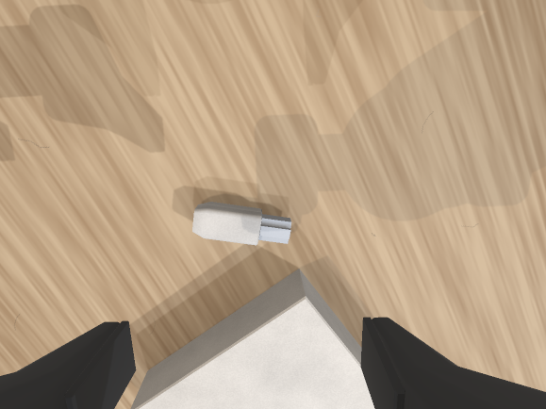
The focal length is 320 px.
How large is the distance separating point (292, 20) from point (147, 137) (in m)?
0.087

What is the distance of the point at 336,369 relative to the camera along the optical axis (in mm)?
160

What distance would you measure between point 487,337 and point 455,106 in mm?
139

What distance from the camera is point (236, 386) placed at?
16.1cm

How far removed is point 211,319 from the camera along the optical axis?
0.600ft

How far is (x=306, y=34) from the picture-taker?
0.144 m

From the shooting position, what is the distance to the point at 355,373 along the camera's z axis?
16.1 centimetres

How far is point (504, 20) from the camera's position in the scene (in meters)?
0.144

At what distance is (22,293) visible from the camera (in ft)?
0.573

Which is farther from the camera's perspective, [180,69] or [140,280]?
[140,280]

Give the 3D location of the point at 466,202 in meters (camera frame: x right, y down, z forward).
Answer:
(0.102, -0.001, 0.168)

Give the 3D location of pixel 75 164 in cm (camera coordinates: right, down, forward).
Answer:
(-9.7, -2.0, 15.7)

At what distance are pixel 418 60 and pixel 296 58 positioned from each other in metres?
0.058

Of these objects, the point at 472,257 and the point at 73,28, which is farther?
the point at 472,257

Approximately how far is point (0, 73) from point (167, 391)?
0.169 m

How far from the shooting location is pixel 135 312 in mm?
180
